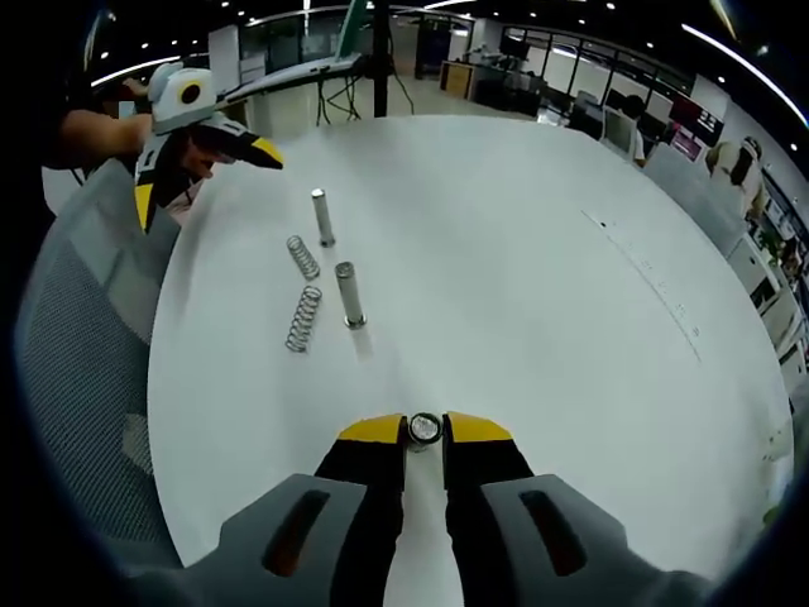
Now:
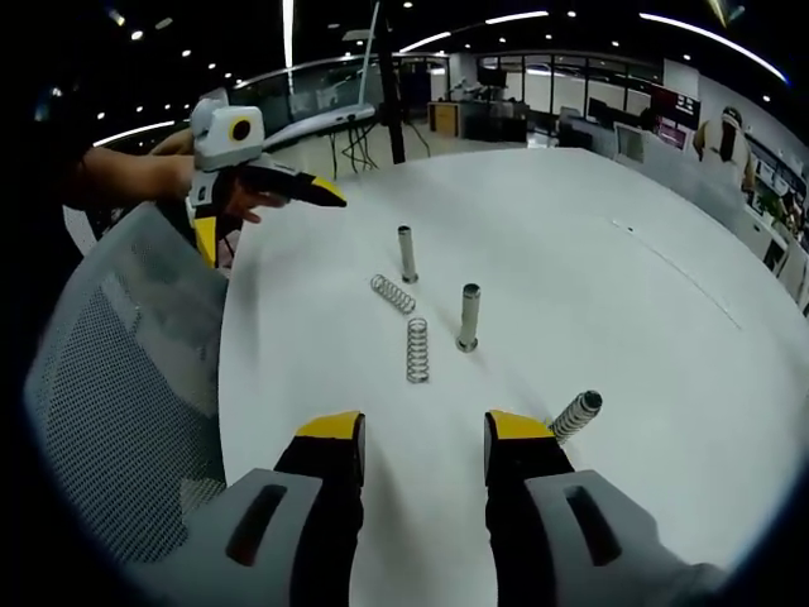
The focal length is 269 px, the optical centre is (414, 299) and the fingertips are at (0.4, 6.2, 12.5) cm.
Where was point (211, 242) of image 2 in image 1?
[144, 209]
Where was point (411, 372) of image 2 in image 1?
[291, 339]
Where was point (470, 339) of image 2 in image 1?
[357, 316]
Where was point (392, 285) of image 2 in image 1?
[304, 248]
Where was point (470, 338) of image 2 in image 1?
[356, 315]
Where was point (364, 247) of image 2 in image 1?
[302, 205]
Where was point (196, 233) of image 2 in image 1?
[135, 200]
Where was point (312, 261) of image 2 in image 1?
[256, 216]
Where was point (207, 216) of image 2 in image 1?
[147, 183]
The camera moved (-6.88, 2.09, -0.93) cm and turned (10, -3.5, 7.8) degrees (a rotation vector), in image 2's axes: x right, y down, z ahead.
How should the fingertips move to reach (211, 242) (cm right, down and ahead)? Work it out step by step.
In image 1: (144, 209)
Lens distortion: too large to triangulate
Depth ≈ 15.8 cm
Right of the camera ≈ -15.5 cm
Down from the camera ≈ -4.4 cm
From the fingertips = (right, down, depth) − fingertips = (-15.5, -4.4, 15.8) − (0.4, 6.2, 12.5) = (-15.9, -10.6, 3.3) cm
Would closing now pinch that exact spot? no
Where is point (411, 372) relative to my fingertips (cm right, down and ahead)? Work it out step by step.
In image 1: (291, 339)
Lens distortion: too large to triangulate
Depth ≈ 19.2 cm
Right of the camera = (x − centre x) × depth ÷ focal length = (411 − 414) × 19.2 ÷ 269 = -0.2 cm
Down from the camera = (y − centre y) × depth ÷ focal length = (372 − 299) × 19.2 ÷ 269 = 5.2 cm
From the fingertips = (right, down, depth) − fingertips = (-0.2, 5.2, 19.2) − (0.4, 6.2, 12.5) = (-0.6, -1.0, 6.7) cm
Would closing now pinch that exact spot? no
